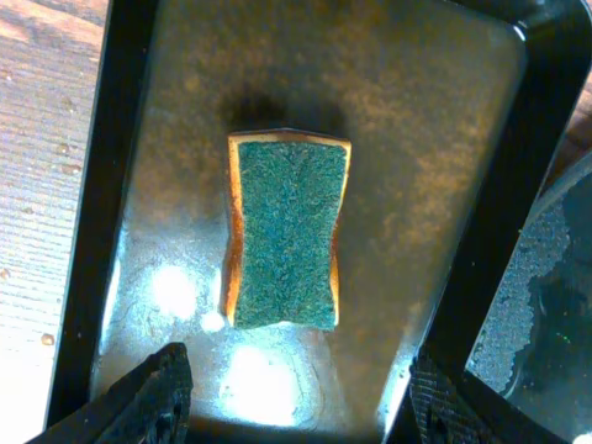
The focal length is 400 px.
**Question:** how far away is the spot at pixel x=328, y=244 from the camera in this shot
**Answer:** 18.0 centimetres.

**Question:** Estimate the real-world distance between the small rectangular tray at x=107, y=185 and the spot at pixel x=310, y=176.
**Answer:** 8.8 centimetres.

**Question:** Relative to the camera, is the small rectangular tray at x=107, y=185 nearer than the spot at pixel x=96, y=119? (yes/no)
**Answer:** No.

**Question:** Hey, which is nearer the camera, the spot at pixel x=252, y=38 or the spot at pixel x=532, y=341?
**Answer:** The spot at pixel x=252, y=38.

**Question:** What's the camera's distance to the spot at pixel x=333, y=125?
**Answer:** 19.6 centimetres.

